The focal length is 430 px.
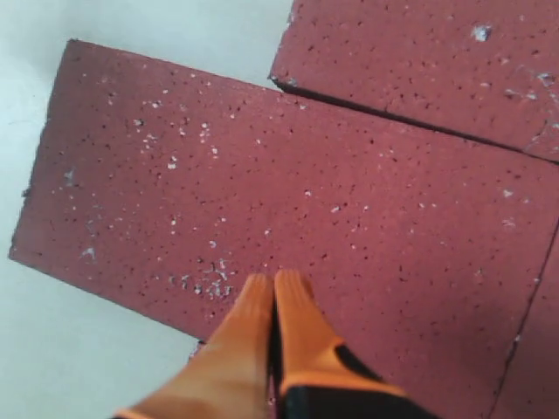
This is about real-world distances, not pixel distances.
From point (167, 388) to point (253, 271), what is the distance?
0.417 feet

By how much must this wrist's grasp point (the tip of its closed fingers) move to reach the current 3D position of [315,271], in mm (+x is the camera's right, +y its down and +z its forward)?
(17, 3, 65)

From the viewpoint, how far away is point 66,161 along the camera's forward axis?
0.713 ft

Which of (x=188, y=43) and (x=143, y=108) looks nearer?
(x=143, y=108)

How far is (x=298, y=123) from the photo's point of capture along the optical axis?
0.616 ft

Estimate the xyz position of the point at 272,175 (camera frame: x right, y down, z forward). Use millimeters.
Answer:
(-3, -7, 191)

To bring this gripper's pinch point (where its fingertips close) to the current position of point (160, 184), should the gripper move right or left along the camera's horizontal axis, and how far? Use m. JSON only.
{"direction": "left", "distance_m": 0.055}

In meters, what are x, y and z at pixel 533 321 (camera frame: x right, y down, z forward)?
(0.097, 0.050, 0.165)

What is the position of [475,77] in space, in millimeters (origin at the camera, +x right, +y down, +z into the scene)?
(77, -45, 170)

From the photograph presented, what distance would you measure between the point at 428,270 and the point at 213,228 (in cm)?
9.4

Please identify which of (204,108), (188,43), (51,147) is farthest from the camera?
(188,43)

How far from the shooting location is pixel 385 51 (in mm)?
178

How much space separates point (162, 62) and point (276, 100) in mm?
60

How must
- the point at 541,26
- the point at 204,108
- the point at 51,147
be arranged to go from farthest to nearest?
the point at 51,147, the point at 204,108, the point at 541,26

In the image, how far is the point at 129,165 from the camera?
0.684 feet

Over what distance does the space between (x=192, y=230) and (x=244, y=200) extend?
0.029 metres

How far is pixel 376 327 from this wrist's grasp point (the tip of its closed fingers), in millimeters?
76

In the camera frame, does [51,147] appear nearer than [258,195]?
No

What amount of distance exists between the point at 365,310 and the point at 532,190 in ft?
0.261

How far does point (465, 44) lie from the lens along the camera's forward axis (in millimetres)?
171

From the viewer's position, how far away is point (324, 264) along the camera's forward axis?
18.5 centimetres

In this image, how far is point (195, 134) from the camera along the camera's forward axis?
0.200 metres

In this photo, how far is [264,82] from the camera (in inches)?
9.58

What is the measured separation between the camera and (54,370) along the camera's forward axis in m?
0.275

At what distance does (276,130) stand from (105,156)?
0.286ft

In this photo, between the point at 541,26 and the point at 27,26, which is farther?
the point at 27,26

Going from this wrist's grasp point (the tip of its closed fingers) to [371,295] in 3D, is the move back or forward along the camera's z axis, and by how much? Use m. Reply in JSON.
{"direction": "forward", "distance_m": 0.060}
